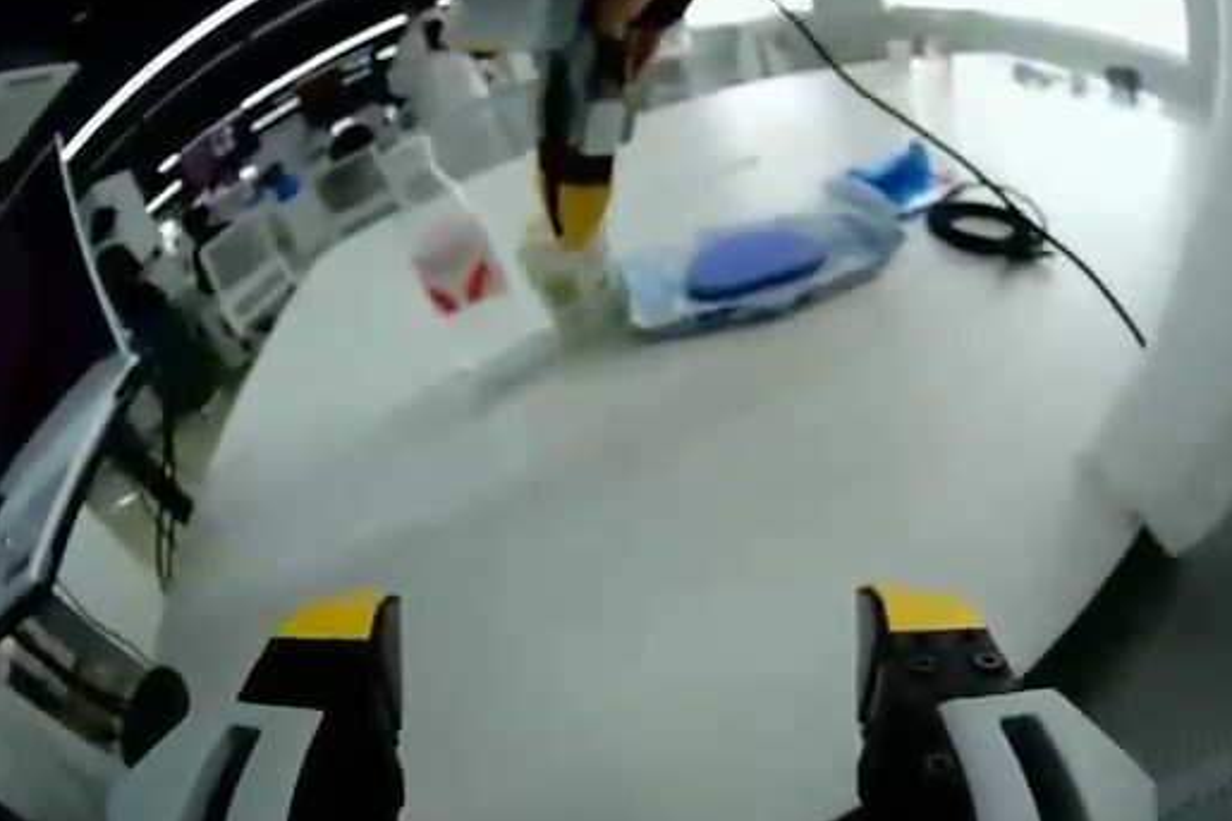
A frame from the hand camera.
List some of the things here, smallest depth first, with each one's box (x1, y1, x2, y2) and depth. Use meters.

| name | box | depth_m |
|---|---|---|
| clear bottle | [378, 134, 510, 366] | 0.308 |
| blue wet wipes pack | [617, 177, 904, 337] | 0.358 |
| clear bottle | [911, 36, 959, 177] | 0.707 |
| white chair | [199, 211, 297, 337] | 2.206 |
| white chair | [316, 148, 395, 237] | 2.383 |
| black monitor | [297, 69, 376, 132] | 2.561 |

